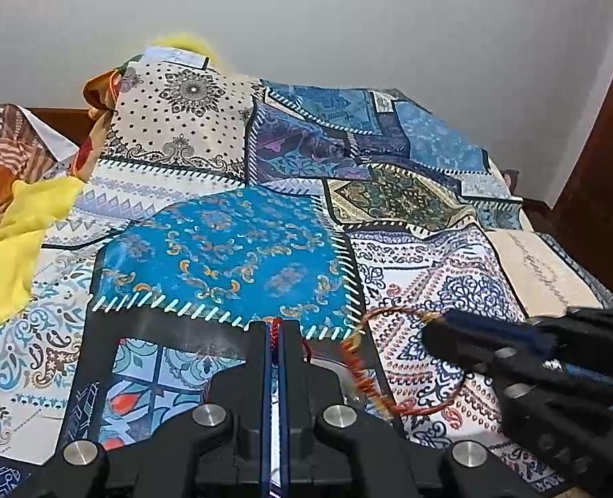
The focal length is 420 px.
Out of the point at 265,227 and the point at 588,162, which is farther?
the point at 588,162

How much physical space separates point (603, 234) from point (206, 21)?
207.4 centimetres

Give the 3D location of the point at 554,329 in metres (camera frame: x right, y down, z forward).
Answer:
(0.113, 0.038, 0.162)

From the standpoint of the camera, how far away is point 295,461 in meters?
0.073

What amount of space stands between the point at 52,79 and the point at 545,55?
2.174m

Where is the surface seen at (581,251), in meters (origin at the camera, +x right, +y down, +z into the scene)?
(1.493, 0.032, 1.887)

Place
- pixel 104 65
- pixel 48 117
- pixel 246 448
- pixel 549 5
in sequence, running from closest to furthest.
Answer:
pixel 246 448 < pixel 48 117 < pixel 104 65 < pixel 549 5

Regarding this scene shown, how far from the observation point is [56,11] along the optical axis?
108.3 cm

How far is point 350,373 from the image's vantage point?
0.298 metres

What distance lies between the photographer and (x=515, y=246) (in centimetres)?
49.8

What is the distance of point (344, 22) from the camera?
1.380m

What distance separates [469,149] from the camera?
0.850 m

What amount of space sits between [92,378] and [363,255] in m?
0.269

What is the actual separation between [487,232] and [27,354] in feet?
1.722

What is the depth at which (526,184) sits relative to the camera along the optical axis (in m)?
2.134

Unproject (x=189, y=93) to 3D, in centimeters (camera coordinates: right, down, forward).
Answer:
(-18.2, -24.5, 60.2)

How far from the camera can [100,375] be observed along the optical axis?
0.237 m

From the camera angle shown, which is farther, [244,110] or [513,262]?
[244,110]

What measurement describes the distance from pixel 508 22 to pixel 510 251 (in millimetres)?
1555

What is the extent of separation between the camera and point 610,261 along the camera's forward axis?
166.3 centimetres

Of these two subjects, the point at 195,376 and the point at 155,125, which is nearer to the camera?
the point at 195,376

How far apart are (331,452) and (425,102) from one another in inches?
71.08

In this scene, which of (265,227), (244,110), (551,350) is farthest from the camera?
(244,110)
